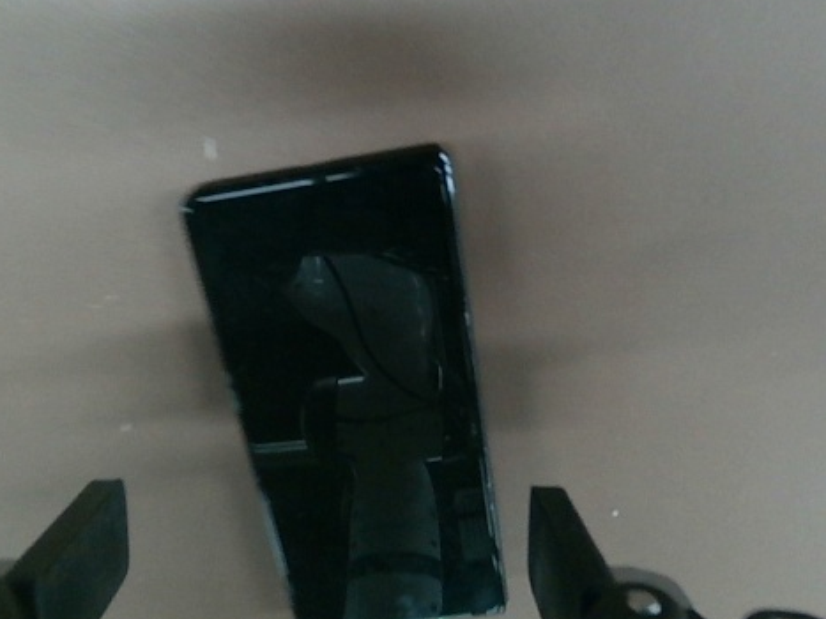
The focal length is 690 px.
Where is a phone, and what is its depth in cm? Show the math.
Location: (329, 262)
Endpoints: (239, 414), (476, 376)
Apparent span = sqrt((476 - 239)**2 + (414 - 376)**2) = 240 px
Actual span ~ 7.1 cm
Distance = focal length * actual span / apparent span = 690 * 7.1 / 240 = 20.4 cm
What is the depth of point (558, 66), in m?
0.18
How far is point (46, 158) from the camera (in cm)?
18.3
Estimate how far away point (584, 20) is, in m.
0.17
